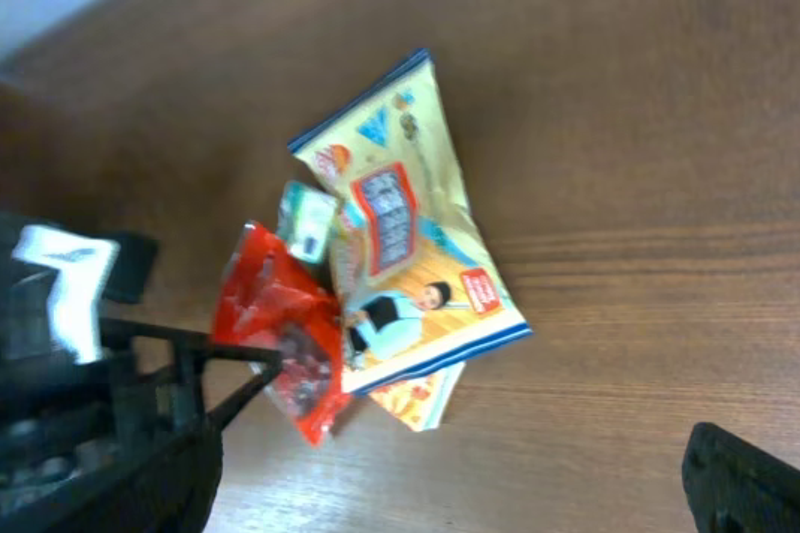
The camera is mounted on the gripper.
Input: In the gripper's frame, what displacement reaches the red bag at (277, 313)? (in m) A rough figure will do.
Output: left 0.14 meters; down 0.12 meters; forward 0.26 meters
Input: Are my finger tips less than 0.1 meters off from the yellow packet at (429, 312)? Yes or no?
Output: no
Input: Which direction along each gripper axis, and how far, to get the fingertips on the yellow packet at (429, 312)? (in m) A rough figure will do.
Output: left 0.01 meters; down 0.09 meters; forward 0.21 meters
